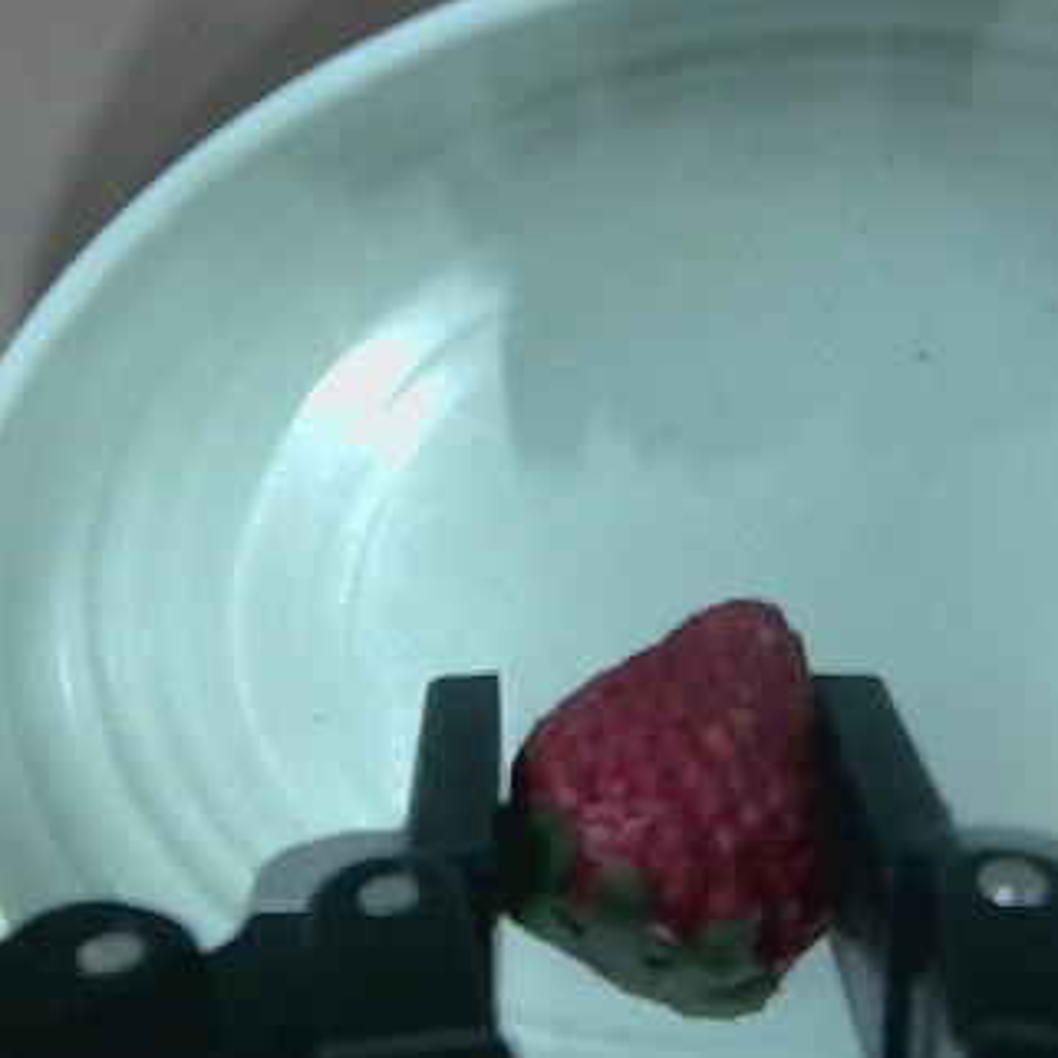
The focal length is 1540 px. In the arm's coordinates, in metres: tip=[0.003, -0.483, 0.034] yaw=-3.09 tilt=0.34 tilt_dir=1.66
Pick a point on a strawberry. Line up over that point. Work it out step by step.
Strawberry: pixel (660, 822)
Spot straight below the gripper: (661, 760)
Offset right in the image ≈ -0.001 m
Offset up in the image ≈ 0.016 m (measured parallel to the ground, though from here the point appears below the landing spot)
Image right, in the arm's axes = (cos(yaw), sin(yaw)) = (cos(-3.09), sin(-3.09)) = (-0.999, -0.052)
Image up, in the arm's axes = (-sin(yaw), cos(yaw)) = (0.052, -0.999)
Move = offset right · image right + offset up · image up = -0.001 · (-0.999, -0.052) + 0.016 · (0.052, -0.999) = (0.002, -0.016) m
Goal = tip + move = (0.003, -0.483) + (0.002, -0.016) = (0.005, -0.499) m
Length of the move = √(0.002² + (-0.016)²) = 0.016 m
Already lined up (within 0.02 m)? 0.016 < 0.02, so yes
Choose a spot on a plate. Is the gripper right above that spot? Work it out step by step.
Plate: pixel (1046, 301)
Spot straight below the gripper: (661, 760)
Offset right in the image ≈ 0.042 m
Offset up in the image ≈ 0.038 m
Image right, in the arm's axes = (cos(yaw), sin(yaw)) = (cos(-3.09), sin(-3.09)) = (-0.999, -0.052)
Image up, in the arm's axes = (-sin(yaw), cos(yaw)) = (0.052, -0.999)
Move = offset right · image right + offset up · image up = 0.042 · (-0.999, -0.052) + 0.038 · (0.052, -0.999) = (-0.040, -0.040) m
Goal = tip + move = (0.003, -0.483) + (-0.040, -0.040) = (-0.037, -0.523) m
Length of the move = √((-0.040)² + (-0.040)²) = 0.057 m
Lined up (within 0.02 m)? 0.057 ≥ 0.02, so no
